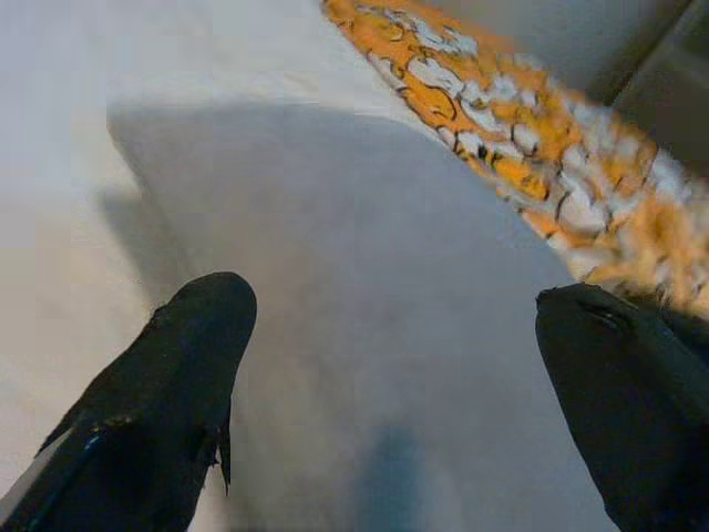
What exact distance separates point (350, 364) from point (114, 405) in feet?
0.443

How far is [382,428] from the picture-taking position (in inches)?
7.00

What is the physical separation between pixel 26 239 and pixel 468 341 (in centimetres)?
28.5

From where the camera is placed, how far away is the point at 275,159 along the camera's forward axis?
0.256m

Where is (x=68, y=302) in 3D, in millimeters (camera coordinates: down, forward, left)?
(19, 275, 176)

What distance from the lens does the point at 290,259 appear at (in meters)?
0.218

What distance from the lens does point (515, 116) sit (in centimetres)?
85.6

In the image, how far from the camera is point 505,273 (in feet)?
0.718

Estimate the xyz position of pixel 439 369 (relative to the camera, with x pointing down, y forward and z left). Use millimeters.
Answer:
(41, 186, -34)

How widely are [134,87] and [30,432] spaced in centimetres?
37.1

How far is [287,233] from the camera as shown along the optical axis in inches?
8.86

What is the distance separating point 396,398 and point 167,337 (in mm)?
125

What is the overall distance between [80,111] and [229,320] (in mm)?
416

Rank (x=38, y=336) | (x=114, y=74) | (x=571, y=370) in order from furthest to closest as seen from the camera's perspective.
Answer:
(x=114, y=74) → (x=38, y=336) → (x=571, y=370)

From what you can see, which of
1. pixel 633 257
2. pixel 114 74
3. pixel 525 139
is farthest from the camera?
pixel 525 139

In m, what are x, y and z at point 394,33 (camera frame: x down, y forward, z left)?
(-0.487, 0.926, -0.078)

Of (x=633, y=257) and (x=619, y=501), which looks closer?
(x=619, y=501)

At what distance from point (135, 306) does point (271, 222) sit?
12.5 centimetres

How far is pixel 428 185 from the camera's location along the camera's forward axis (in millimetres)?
247

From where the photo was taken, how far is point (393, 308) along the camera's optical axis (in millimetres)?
200

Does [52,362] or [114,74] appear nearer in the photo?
[52,362]

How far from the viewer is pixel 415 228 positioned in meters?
0.224

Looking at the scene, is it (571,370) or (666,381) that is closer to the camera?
(666,381)
